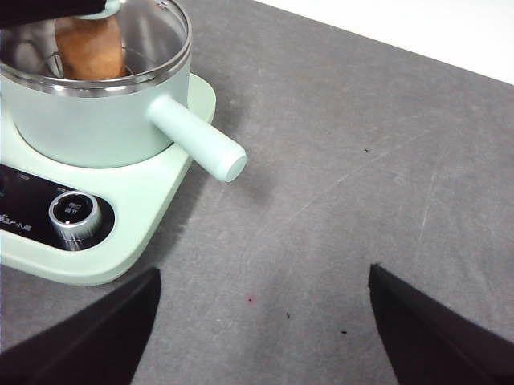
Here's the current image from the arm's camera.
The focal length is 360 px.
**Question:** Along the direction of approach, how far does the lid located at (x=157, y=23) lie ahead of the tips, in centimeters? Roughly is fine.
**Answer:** Around 24cm

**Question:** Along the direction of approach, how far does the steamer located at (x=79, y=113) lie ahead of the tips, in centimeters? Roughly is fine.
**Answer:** Around 16cm

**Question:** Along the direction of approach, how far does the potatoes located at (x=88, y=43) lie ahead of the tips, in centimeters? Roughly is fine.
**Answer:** Around 20cm

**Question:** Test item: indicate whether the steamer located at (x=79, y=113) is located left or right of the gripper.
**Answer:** Left

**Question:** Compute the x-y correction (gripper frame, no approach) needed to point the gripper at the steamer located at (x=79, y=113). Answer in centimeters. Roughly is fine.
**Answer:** Left 13cm, up 3cm

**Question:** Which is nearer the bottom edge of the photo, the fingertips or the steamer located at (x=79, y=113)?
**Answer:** The fingertips

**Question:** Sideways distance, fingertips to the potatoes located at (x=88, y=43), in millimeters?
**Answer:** Left 136mm

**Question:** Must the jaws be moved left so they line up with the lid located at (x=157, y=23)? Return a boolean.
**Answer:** True

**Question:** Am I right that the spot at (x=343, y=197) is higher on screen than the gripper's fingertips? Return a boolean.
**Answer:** True

